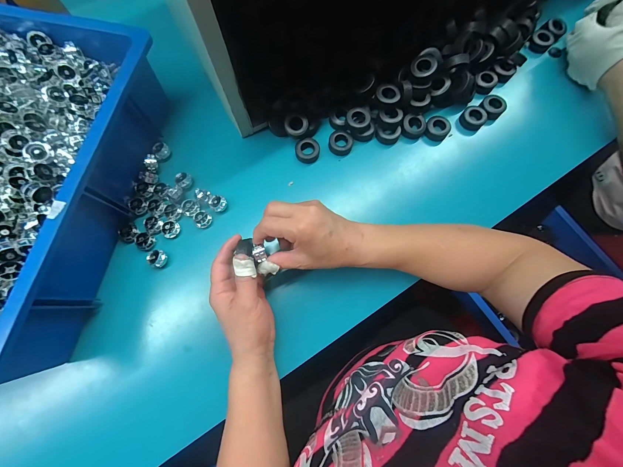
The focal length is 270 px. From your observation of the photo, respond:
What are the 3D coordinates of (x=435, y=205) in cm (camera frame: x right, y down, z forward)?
(21.2, -4.9, 46.0)

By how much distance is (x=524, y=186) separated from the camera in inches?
22.55

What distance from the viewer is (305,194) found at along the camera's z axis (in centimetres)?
41.3

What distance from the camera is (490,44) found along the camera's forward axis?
46.4 centimetres

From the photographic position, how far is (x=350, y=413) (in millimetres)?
286

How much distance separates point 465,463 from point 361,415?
113mm

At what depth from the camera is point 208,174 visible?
1.377 ft

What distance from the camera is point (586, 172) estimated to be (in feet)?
2.086

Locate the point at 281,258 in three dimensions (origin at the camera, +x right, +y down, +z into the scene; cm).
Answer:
(-3.5, 2.9, 31.3)

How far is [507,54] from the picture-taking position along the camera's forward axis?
498 millimetres

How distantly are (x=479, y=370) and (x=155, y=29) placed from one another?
730 millimetres

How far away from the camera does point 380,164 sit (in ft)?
1.417

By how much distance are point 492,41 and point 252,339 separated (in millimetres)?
609

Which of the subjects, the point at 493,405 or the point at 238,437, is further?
the point at 238,437

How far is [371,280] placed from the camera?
0.367 m

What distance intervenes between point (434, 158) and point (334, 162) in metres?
0.164

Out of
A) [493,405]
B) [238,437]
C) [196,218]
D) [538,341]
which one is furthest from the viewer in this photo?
[196,218]

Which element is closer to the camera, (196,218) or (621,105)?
(196,218)

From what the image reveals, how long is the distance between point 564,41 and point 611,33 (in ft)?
0.292

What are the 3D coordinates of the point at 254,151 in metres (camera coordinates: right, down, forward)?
(-0.092, -0.132, 0.432)

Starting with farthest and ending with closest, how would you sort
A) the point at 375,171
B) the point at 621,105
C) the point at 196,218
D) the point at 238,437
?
the point at 621,105, the point at 375,171, the point at 196,218, the point at 238,437

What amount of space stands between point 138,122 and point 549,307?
531 millimetres

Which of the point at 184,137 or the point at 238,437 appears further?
the point at 184,137
